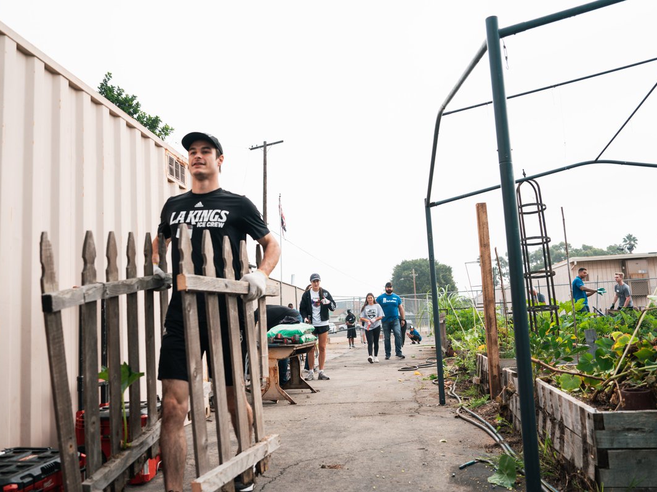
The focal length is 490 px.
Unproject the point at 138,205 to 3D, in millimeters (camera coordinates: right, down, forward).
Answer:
(-1881, -400, 4833)

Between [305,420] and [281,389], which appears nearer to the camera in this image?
[305,420]

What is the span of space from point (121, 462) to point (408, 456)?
1.99 meters

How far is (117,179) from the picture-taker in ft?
14.9

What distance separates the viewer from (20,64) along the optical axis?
343cm

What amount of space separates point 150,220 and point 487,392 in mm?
4130

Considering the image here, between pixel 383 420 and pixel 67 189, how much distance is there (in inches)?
139

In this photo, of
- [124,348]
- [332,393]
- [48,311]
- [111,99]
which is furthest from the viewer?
[111,99]

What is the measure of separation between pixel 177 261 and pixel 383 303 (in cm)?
941

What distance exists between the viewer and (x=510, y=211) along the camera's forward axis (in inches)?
88.3

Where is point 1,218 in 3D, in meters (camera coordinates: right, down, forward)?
(-2.13, -0.18, 3.16)

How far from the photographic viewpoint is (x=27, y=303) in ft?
10.9

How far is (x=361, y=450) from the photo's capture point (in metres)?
3.79

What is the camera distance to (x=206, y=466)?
2.50 metres

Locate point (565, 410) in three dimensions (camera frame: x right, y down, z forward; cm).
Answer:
(138, 96, 286)

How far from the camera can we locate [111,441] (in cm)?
274

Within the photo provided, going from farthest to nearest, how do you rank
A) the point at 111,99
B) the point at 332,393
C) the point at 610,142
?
the point at 111,99 → the point at 332,393 → the point at 610,142

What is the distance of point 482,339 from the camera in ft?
24.1

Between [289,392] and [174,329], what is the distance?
15.6 feet

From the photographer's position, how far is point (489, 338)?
16.1ft

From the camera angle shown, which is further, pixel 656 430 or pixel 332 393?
pixel 332 393

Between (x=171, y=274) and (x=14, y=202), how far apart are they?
1134 mm

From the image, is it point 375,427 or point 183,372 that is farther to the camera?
point 375,427
